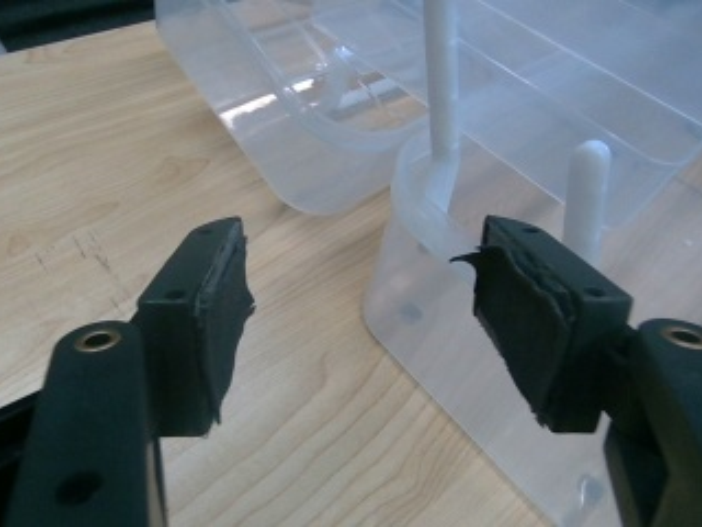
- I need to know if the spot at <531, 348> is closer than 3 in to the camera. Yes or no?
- no
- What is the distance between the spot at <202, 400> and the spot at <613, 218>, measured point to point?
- The estimated distance from the spot at <613, 218> to the spot at <202, 400> is 5.2 in.
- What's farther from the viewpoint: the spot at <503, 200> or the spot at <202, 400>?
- From the camera's viewpoint, the farther of the spot at <503, 200> and the spot at <202, 400> is the spot at <503, 200>.
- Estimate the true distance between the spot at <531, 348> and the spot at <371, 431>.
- Going straight from the spot at <531, 348> to the spot at <371, 431> covers 6.0 in.
